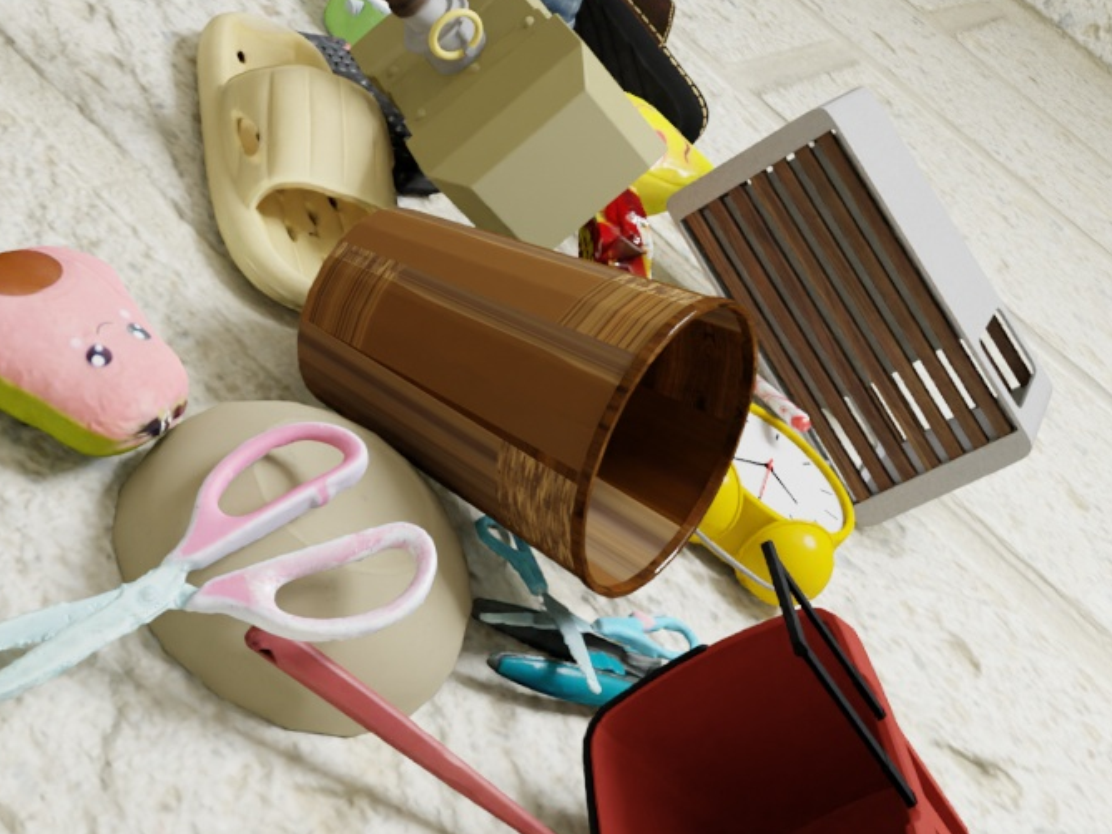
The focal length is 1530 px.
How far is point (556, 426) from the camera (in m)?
0.602
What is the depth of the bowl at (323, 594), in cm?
60.5
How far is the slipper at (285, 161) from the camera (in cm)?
83.6
